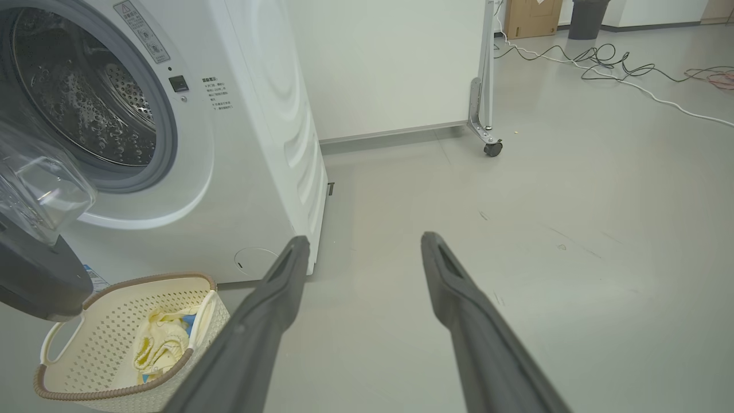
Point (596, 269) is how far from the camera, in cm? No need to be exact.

60

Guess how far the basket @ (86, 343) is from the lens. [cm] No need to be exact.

51

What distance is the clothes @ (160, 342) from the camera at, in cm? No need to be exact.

47

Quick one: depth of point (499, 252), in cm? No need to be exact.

68

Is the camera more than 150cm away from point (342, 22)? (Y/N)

N

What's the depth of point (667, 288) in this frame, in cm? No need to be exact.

55

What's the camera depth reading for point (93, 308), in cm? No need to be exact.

53

